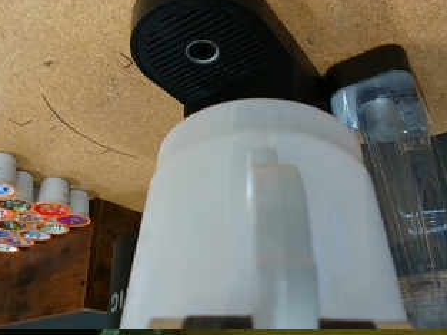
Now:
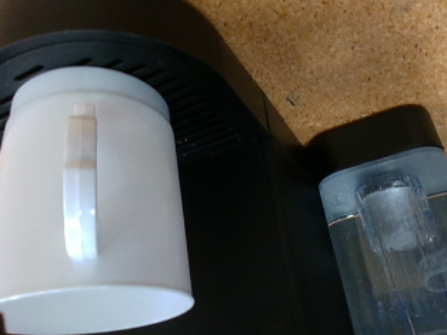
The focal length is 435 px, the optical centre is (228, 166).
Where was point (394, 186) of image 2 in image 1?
[379, 97]
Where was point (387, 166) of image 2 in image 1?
[374, 83]
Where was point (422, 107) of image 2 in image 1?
[399, 46]
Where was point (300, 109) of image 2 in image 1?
[316, 47]
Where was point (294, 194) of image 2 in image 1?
[308, 95]
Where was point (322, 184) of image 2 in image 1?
[332, 98]
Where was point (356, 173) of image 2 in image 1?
[354, 89]
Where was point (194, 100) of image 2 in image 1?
[248, 34]
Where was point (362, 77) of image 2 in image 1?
[353, 24]
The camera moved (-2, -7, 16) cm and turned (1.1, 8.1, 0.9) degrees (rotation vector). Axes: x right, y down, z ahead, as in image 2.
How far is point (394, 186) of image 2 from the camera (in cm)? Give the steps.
In image 1: (379, 97)
Lens distortion: small
With the camera's turn undone = (379, 97) rotated by (-1.1, -8.1, -0.9) degrees = (312, 106)
Shift in x = 312 - 394 = -82 px
Pixels from centre = 312 - 228 = 84 px
Depth = (focal length * move right - pixels from centre * move ahead) / shift = (435 * (-2) - 84 * 16) / (-82) = (-870 - 1344) / (-82) = -2214 / (-82) = 27.0 cm
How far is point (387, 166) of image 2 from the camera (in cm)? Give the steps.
In image 1: (374, 83)
Lens distortion: small
With the camera's turn undone = (374, 83) rotated by (-1.1, -8.1, -0.9) degrees = (307, 93)
Shift in x = 307 - 387 = -80 px
Pixels from centre = 307 - 228 = 79 px
Depth = (focal length * move right - pixels from centre * move ahead) / shift = (435 * (-2) - 79 * 16) / (-80) = (-870 - 1264) / (-80) = -2134 / (-80) = 26.7 cm
